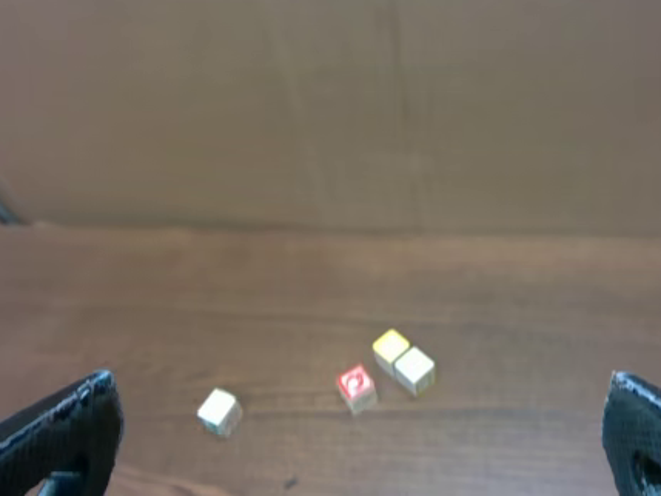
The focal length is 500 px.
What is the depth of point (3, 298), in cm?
78.3
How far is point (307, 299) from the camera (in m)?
0.66
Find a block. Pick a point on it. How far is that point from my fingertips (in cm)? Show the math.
Where the fingertips would meet: at (358, 400), depth ≈ 9.5 cm
Block: at (221, 412), depth ≈ 51.1 cm
Ahead = object depth − fingertip depth = 51.1 − 9.5 = 41.6 cm
Right of the fingertips ≈ -14.2 cm
Down from the fingertips ≈ 16.6 cm
Distance = √(ahead² + right² + down²) = √(41.6² + (-14.2)² + 16.6²) = 47.0 cm
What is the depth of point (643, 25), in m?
0.48
